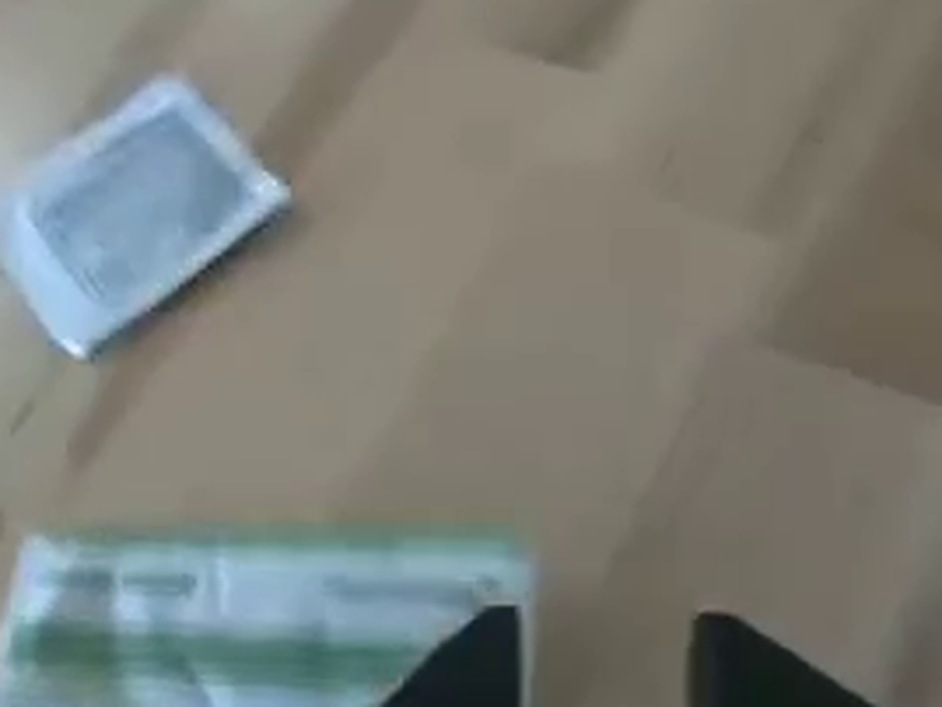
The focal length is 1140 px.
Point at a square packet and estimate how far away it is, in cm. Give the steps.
Position in the image: (152, 190)
Edges: (22, 293), (232, 130)
Size in pixels = sqrt((232 - 22)**2 + (293 - 130)**2) = 266 px
Physical size ~ 5.5 cm
Depth = focal length * physical size / size in pixels = 1140 * 5.5 / 266 = 23.6 cm
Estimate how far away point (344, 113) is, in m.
0.24
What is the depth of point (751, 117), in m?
0.22
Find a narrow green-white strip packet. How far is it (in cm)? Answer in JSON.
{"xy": [201, 652], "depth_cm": 19.1}
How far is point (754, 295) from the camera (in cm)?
20.6
